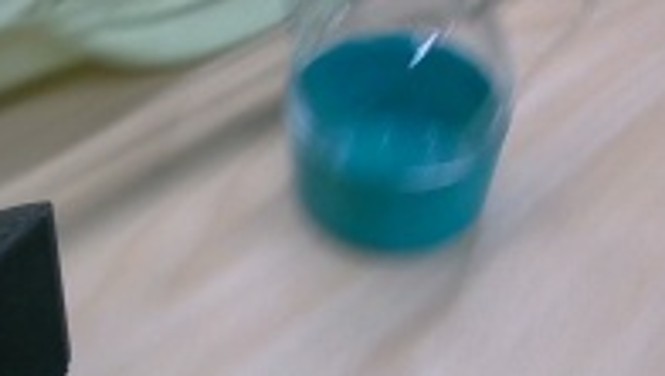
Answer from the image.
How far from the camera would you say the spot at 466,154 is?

Roughly 0.205 metres

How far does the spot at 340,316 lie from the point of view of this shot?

Roughly 0.212 metres

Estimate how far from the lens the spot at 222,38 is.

Roughly 0.293 metres

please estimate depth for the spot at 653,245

Roughly 0.230 metres

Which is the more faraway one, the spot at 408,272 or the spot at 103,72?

The spot at 103,72

